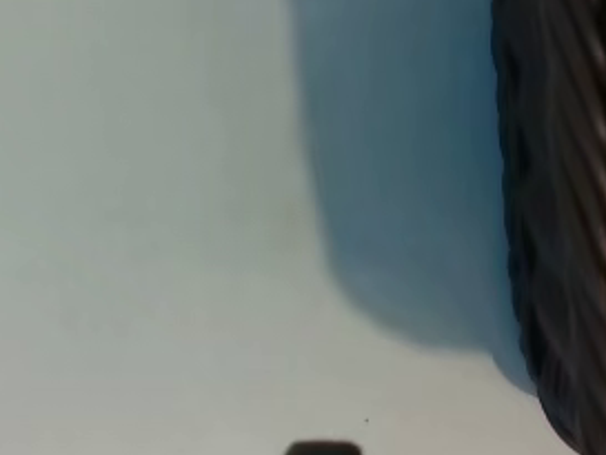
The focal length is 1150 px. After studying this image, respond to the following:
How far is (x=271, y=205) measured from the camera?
0.338 meters

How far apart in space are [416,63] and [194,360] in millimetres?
110

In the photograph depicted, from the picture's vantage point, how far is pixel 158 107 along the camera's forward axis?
324 mm

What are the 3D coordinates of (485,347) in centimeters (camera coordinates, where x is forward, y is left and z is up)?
(36.3, -5.5, -3.6)

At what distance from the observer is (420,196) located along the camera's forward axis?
13.83 inches

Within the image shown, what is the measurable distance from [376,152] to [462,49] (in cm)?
4.1

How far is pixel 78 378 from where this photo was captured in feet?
1.071

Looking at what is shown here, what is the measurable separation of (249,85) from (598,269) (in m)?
0.121

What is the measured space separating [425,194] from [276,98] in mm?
55

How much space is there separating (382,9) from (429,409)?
0.399ft

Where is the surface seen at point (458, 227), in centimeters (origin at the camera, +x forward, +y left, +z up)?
(35.6, -4.7, 0.0)

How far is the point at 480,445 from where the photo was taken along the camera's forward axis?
0.366 meters

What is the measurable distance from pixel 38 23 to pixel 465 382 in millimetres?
168

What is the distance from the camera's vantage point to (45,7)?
31.2cm

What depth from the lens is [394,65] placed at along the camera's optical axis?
34.4 cm

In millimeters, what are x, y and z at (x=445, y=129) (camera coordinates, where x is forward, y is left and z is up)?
(351, -43, 30)

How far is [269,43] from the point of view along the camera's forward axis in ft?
1.089

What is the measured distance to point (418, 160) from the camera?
0.350 m
